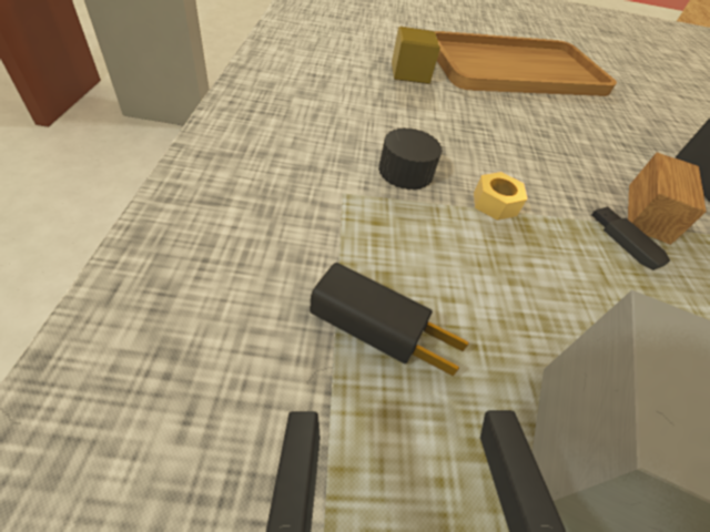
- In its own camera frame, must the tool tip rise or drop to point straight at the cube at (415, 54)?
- For the jaws to point directly at the cube at (415, 54), the camera frame direction is up.
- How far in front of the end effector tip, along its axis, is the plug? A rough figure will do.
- Ignoring sideways offset, the plug is ahead of the fingertips along the tool axis by 0.05 m.
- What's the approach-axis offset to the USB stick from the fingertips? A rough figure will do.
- Along where the gripper points, the separation between its tips and the USB stick is 0.14 m.
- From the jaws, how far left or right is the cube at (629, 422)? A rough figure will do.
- In the left-right direction, the cube at (629, 422) is displaced from the claw by 0.06 m right.
